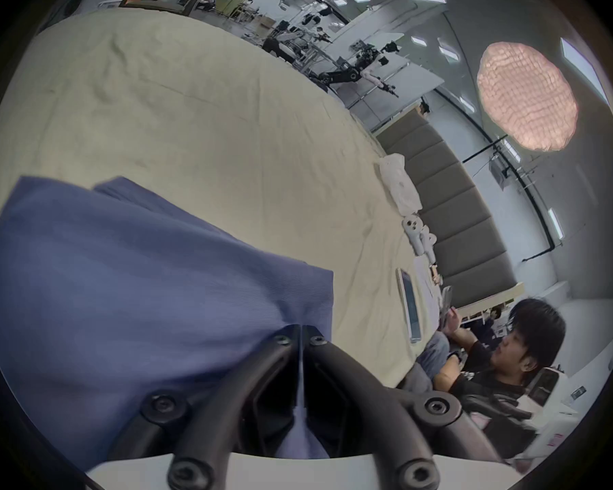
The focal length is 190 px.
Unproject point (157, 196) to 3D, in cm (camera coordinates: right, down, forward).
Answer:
(-10.7, -3.5, 10.9)

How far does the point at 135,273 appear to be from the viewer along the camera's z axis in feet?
0.256

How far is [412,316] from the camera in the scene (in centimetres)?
33.5

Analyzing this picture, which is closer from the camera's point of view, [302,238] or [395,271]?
[302,238]

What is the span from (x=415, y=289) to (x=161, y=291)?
0.486m

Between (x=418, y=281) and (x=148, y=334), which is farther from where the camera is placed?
(x=418, y=281)

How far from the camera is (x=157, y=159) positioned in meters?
0.116

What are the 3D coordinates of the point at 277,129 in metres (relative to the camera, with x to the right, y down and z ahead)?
(-0.044, -0.180, 0.264)

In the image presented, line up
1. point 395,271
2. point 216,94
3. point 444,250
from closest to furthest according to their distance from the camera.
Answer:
point 216,94 → point 395,271 → point 444,250

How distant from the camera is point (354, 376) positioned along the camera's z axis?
65 millimetres

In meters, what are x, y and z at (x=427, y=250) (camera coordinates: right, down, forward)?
(0.472, 0.023, 0.663)

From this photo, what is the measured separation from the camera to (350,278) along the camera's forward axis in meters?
0.236

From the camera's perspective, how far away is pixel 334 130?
0.490 metres

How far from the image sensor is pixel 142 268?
82mm

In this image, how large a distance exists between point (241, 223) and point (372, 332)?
8.04 inches

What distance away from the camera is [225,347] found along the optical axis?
0.099 m

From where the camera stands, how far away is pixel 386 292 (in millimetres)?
297

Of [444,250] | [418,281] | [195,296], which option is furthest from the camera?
[444,250]

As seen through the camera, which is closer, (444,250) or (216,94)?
(216,94)

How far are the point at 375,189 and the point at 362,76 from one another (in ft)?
7.803

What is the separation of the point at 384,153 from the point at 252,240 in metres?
1.126

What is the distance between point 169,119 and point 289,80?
52.7 centimetres

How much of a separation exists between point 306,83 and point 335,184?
631mm
